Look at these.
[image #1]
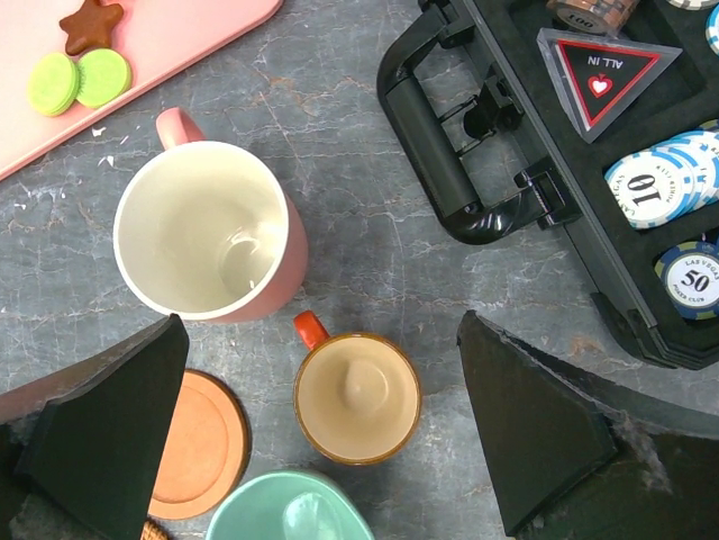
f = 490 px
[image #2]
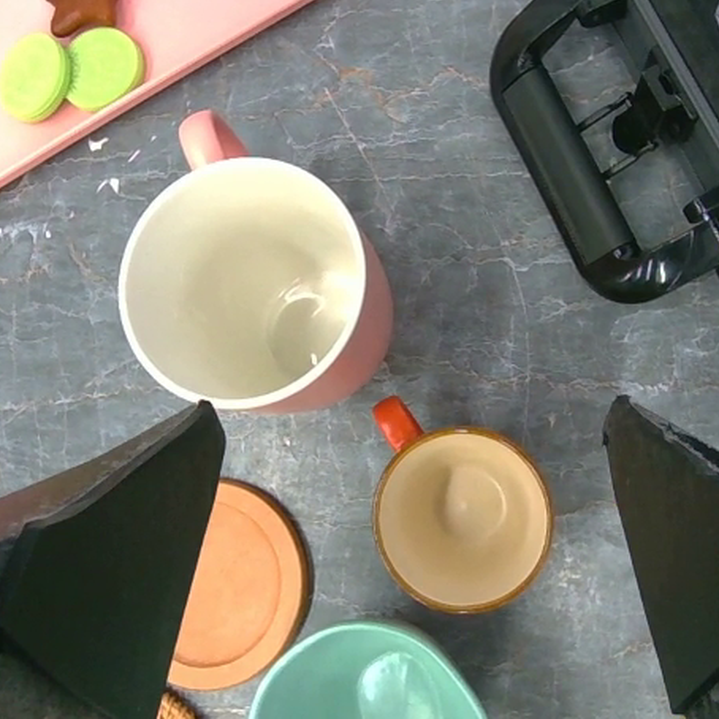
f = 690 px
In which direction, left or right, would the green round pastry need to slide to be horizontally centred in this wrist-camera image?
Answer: Right.
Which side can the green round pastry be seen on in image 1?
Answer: Left.
